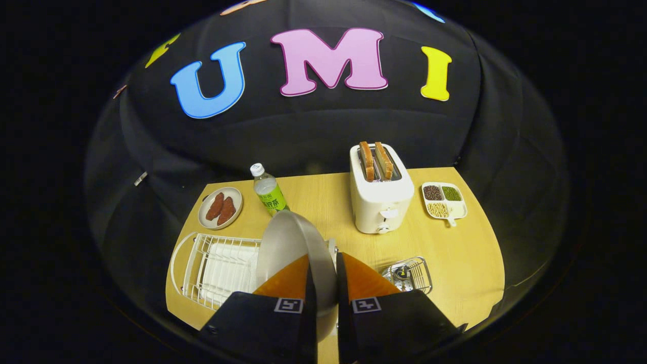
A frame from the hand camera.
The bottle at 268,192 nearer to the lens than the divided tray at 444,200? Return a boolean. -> True
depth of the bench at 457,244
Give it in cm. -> 32.7 centimetres, roughly.
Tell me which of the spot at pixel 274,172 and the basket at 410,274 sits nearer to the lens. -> The basket at 410,274 is nearer the lens.
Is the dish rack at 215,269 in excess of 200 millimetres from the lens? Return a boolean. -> True
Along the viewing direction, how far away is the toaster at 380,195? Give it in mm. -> 306 millimetres from the camera.
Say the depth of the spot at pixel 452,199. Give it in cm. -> It's about 42.6 centimetres away.
